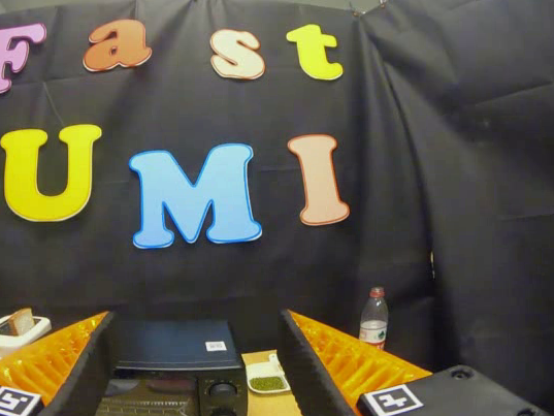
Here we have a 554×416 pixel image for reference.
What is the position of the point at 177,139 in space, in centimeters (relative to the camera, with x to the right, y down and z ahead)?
(-27.4, -21.9, 90.0)

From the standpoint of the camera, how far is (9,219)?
28.02 inches

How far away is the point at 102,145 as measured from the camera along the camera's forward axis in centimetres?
83.4

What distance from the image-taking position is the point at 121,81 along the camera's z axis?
0.877 m

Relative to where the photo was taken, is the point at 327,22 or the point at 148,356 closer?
the point at 148,356

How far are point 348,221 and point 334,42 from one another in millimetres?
762

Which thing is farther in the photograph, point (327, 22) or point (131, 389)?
point (327, 22)

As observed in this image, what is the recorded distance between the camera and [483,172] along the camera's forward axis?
2.716ft

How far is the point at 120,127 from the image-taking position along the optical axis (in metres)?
0.858

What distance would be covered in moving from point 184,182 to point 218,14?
737 mm

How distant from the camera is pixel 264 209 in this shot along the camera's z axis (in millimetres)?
937

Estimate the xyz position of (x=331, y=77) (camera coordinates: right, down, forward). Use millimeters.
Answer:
(211, -512, 1100)

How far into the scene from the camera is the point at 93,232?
2.583 feet

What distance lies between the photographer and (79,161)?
31.67 inches

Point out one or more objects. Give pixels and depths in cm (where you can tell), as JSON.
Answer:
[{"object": "water bottle", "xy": [373, 319]}, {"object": "black toaster oven", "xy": [172, 380], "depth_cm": 37.0}]

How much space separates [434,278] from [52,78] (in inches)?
54.36

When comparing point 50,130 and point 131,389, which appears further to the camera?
point 50,130

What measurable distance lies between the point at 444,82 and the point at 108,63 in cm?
107.5
